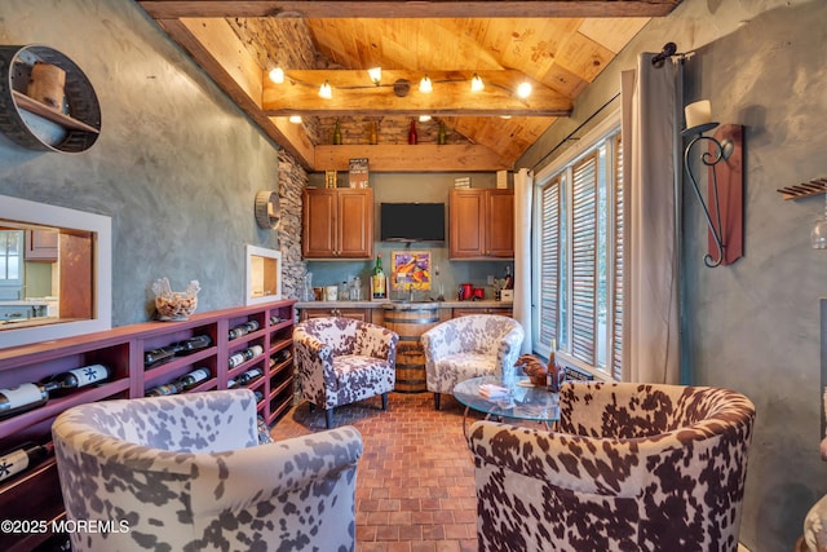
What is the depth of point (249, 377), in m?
2.763
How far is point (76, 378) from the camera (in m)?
1.402
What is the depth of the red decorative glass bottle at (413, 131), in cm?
480.9
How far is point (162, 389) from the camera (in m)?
1.886
